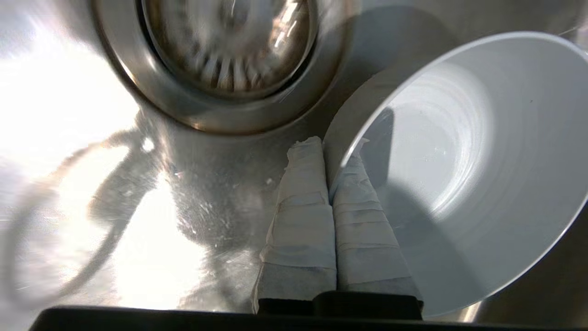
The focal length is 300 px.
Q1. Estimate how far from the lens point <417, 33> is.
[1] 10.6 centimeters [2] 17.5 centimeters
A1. 2

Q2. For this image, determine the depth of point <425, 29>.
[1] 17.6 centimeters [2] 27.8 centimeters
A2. 1

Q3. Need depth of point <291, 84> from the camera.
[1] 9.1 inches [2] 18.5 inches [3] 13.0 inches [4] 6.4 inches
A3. 4

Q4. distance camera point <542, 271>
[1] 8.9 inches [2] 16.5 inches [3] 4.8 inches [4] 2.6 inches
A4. 1

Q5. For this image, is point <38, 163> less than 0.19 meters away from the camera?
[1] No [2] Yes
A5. 2

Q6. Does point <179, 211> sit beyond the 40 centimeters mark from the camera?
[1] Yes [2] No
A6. 2

